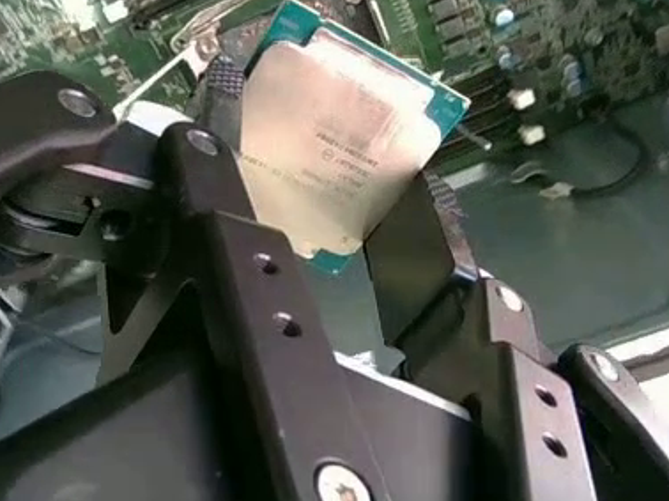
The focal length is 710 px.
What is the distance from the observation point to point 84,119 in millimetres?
98

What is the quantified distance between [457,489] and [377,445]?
0.035 ft

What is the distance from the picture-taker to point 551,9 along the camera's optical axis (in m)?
0.323

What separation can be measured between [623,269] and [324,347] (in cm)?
22.3

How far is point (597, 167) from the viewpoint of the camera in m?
0.330

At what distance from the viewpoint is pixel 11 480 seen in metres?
0.055

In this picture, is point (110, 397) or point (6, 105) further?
point (6, 105)

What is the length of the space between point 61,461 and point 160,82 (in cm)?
29.0

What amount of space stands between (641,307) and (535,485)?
7.58 inches

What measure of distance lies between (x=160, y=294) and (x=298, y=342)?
25 mm

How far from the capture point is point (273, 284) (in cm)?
8.4

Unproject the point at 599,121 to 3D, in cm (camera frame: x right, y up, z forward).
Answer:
(12.9, 6.4, 35.5)

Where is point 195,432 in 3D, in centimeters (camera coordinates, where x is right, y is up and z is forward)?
(-1.4, -1.8, 6.9)

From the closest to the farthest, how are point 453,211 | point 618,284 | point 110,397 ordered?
point 110,397 → point 453,211 → point 618,284

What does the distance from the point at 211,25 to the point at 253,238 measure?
9.62 inches

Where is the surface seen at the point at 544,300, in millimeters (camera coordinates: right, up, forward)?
(79, -19, 278)

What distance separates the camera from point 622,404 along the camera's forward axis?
4.36 inches

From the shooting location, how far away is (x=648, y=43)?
0.328 meters

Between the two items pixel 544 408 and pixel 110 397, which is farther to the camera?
pixel 544 408

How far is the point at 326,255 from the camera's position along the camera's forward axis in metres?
0.163

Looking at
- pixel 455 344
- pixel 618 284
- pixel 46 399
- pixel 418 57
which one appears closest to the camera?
pixel 455 344

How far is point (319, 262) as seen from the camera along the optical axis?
0.164 meters

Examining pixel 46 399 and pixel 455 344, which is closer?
pixel 455 344
